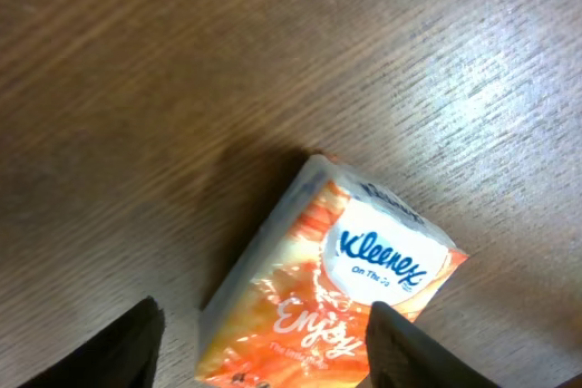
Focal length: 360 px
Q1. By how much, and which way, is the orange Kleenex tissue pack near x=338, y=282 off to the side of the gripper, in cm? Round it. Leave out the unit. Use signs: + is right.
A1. 2

